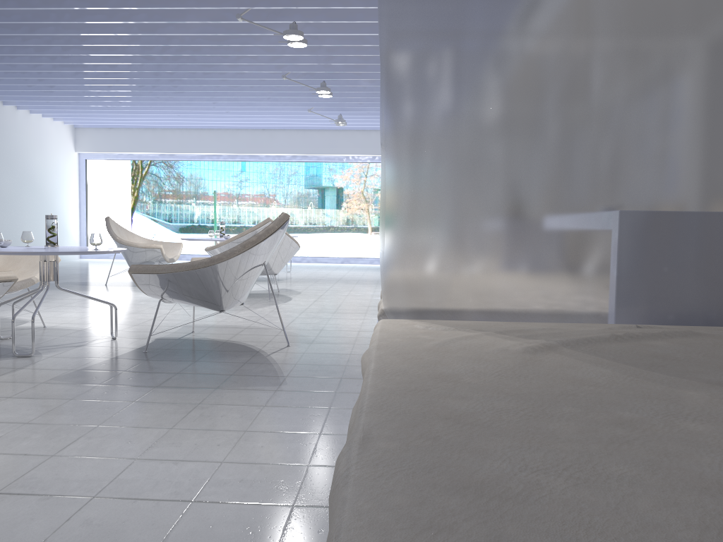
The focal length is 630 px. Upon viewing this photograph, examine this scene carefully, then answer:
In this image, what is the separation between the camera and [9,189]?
976cm

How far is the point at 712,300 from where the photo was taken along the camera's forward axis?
6.61 feet

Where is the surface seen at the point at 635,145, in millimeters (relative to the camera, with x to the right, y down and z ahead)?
(875, -402, 1997)

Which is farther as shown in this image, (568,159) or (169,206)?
(169,206)

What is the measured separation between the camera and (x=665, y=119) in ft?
6.46

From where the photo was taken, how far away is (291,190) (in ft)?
43.6

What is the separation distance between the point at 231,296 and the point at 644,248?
2141 millimetres

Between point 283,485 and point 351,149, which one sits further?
point 351,149

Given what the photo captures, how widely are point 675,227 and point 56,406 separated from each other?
2251 mm

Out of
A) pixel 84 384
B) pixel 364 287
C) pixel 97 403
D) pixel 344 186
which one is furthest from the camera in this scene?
pixel 344 186

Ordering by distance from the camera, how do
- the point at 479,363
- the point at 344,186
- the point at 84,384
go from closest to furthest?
1. the point at 479,363
2. the point at 84,384
3. the point at 344,186

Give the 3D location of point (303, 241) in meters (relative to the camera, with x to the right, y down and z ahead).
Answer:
(-1.24, -0.63, 13.37)

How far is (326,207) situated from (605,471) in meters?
12.7

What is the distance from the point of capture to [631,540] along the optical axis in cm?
55

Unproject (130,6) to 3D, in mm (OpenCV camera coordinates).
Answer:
(-1898, -2177, 5156)

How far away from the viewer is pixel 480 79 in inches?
79.4

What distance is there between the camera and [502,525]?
59 cm

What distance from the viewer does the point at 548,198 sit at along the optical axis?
203 centimetres

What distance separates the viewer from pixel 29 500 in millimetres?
1527

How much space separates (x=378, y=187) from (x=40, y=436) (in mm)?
11518

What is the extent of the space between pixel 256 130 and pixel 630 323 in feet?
33.6

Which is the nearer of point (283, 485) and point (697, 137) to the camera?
point (283, 485)

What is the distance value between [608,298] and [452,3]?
107cm
